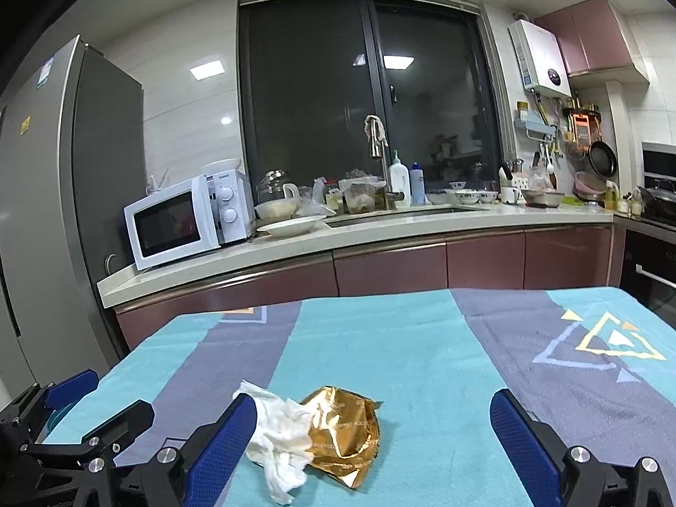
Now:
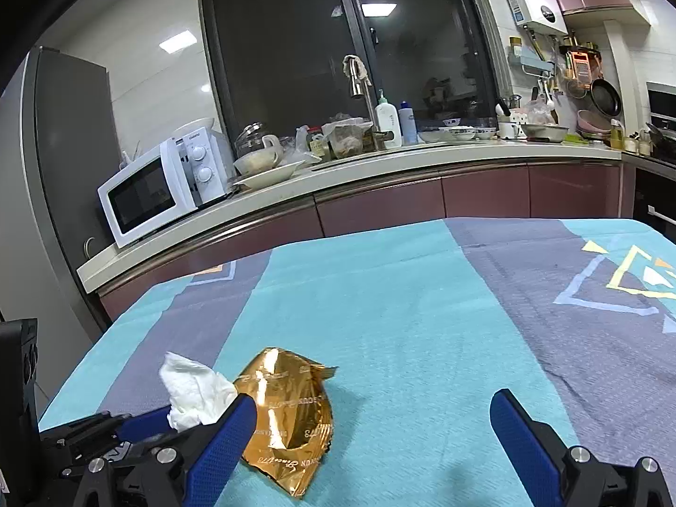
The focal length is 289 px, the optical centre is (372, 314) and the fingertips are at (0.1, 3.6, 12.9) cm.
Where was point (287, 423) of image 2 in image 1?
[342, 439]
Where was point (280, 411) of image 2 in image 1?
[337, 430]
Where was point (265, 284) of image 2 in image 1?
[301, 332]
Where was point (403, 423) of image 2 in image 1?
[425, 440]
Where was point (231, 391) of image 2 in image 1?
[308, 412]
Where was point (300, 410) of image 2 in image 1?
[353, 430]
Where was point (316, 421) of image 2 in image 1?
[365, 437]
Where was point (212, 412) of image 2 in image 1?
[278, 428]
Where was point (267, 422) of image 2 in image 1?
[327, 438]
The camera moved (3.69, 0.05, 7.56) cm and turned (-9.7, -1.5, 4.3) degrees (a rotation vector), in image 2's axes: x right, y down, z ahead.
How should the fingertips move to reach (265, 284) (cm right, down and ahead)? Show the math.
In image 1: (301, 332)
Lens distortion: too large to triangulate
Depth ≈ 33.1 cm
Right of the camera ≈ -12.9 cm
Down from the camera ≈ -3.6 cm
Offset = (right, down, depth) - fingertips = (-12.9, -3.6, 33.1) - (0.1, 3.6, 12.9) = (-13.0, -7.2, 20.2) cm
Is that point where the fingertips would close? no
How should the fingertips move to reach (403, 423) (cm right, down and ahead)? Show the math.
In image 1: (425, 440)
Lens distortion: too large to triangulate
Depth ≈ 14.7 cm
Right of the camera ≈ 1.7 cm
Down from the camera ≈ 5.9 cm
Offset = (right, down, depth) - fingertips = (1.7, 5.9, 14.7) - (0.1, 3.6, 12.9) = (1.6, 2.3, 1.8) cm
Is that point where the fingertips would close? no
